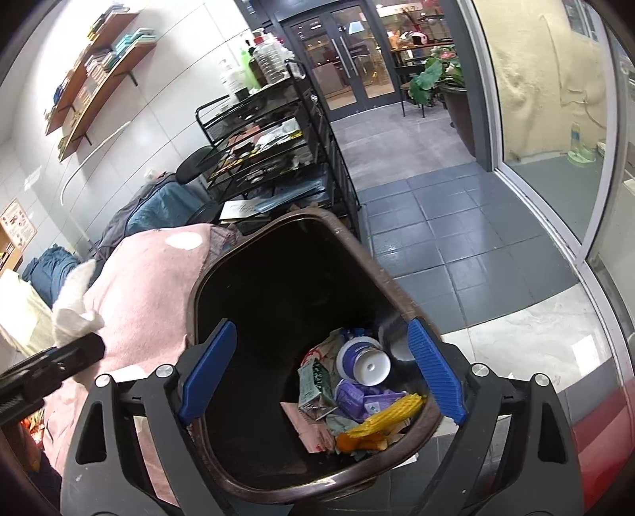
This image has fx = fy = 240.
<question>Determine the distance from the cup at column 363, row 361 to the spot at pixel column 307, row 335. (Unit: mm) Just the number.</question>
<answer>130</answer>
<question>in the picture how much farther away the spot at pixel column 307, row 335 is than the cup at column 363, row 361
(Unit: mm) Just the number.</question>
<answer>86</answer>
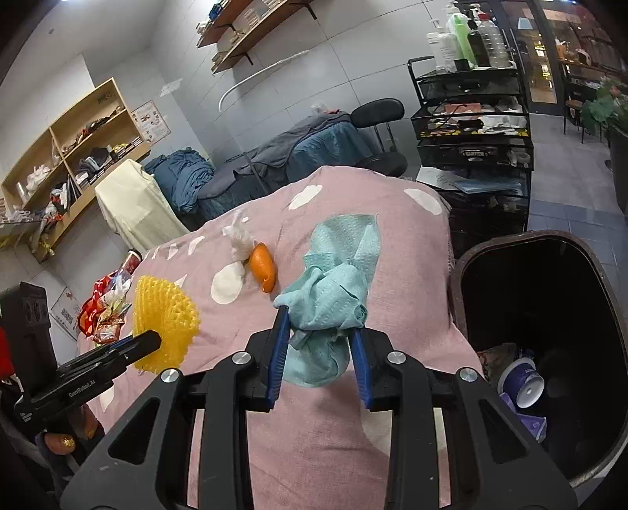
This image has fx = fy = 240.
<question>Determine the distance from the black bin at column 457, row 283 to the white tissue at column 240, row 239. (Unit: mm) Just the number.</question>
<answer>282</answer>
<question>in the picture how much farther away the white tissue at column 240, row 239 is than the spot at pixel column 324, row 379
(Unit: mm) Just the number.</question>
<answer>216</answer>
